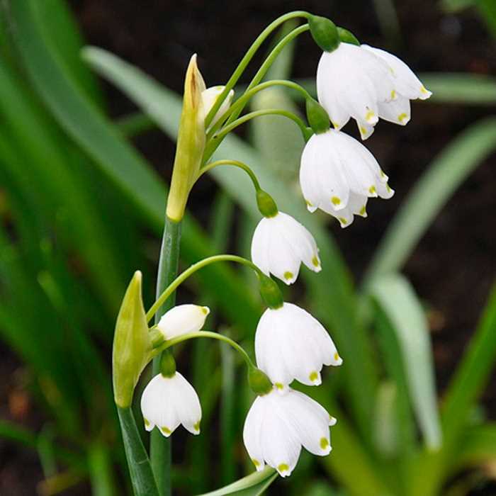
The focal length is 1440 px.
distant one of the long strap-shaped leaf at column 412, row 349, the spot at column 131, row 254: spot at column 131, row 254
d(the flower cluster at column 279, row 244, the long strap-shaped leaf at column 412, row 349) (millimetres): 226
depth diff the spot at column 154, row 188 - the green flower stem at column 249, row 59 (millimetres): 246
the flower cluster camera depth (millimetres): 333
